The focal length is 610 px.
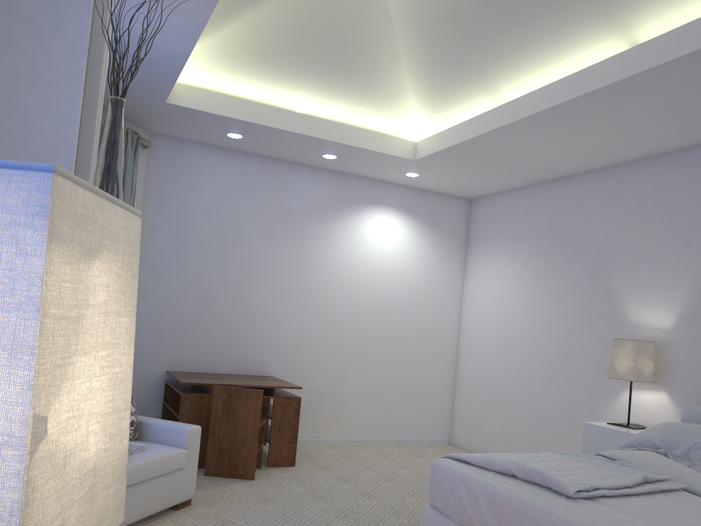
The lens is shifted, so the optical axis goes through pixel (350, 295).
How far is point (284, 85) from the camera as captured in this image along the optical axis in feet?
14.6

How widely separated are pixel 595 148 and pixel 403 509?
9.16 ft

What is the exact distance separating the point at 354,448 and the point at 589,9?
389cm

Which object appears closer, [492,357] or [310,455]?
[310,455]

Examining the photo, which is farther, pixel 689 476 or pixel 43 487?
pixel 689 476

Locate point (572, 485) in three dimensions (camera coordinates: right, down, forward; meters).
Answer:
(0.86, 0.73, 2.34)

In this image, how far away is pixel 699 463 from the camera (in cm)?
324

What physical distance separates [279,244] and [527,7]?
9.14 feet

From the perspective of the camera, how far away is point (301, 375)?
5435 mm

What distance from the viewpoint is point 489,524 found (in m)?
2.47

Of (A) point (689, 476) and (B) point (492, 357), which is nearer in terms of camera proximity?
(A) point (689, 476)

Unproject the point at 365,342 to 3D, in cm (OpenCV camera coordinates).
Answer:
(14, 44, 571)

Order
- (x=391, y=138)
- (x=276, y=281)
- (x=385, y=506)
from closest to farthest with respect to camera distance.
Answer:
(x=385, y=506)
(x=391, y=138)
(x=276, y=281)

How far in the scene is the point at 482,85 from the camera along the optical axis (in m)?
4.15

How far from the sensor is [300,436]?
5.42 metres

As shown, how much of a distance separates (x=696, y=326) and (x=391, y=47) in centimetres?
278

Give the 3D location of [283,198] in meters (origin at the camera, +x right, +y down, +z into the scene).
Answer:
(-0.60, -0.85, 5.36)

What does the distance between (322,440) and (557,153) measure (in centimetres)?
313

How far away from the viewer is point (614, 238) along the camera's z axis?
454cm

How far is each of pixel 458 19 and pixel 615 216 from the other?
6.24ft

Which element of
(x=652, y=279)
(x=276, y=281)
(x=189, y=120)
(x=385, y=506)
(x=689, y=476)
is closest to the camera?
(x=689, y=476)

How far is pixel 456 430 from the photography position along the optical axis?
238 inches

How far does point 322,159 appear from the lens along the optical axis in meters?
5.23
